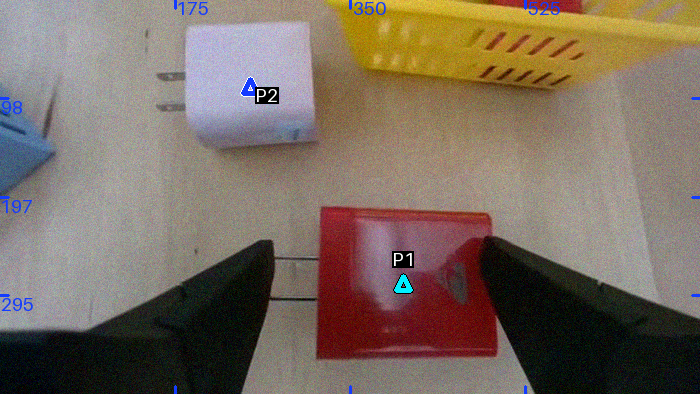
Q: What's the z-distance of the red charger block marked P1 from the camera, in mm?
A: About 103 millimetres
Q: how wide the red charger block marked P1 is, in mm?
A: About 48 millimetres
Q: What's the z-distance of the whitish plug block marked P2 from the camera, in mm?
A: About 112 millimetres
